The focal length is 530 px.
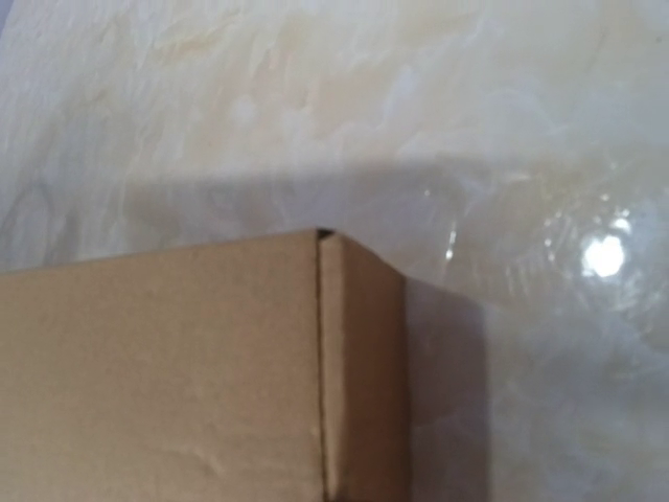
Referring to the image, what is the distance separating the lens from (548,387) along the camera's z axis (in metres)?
0.117

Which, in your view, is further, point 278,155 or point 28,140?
point 28,140

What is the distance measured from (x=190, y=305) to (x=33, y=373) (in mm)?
49

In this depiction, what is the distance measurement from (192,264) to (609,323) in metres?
0.092

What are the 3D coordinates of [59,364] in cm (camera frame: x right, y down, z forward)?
(-6.4, 2.7, 11.6)

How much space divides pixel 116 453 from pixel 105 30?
32.2 cm

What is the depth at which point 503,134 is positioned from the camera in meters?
0.136

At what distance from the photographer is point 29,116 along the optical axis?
0.416 m

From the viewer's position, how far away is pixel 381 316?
0.396 feet

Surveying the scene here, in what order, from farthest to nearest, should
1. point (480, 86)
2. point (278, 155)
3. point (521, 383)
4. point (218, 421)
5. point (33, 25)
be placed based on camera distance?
point (33, 25) > point (278, 155) > point (480, 86) > point (521, 383) > point (218, 421)

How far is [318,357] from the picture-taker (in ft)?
0.316

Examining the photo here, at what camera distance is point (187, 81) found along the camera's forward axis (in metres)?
0.246

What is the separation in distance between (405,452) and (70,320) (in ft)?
0.289

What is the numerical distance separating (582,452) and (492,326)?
0.037 meters

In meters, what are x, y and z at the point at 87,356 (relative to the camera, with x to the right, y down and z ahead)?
(-0.055, 0.024, 0.114)

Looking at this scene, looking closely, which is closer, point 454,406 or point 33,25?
point 454,406

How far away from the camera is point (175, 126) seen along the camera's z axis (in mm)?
245

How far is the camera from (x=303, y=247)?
0.334ft

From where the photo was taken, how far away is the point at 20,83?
0.467 metres

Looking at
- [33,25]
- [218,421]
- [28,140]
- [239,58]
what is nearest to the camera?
[218,421]

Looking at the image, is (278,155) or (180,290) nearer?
(180,290)

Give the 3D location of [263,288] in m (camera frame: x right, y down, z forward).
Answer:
(-0.013, 0.007, 0.102)
